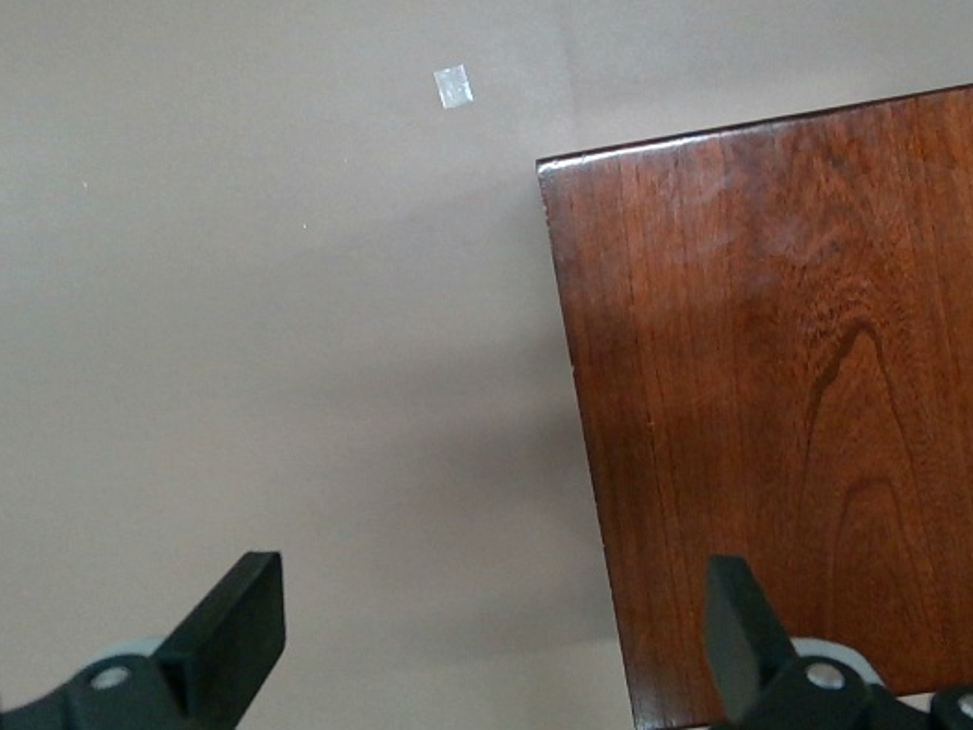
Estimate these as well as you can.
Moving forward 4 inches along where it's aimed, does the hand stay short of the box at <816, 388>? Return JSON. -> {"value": true}
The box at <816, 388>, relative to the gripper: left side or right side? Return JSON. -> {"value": "right"}
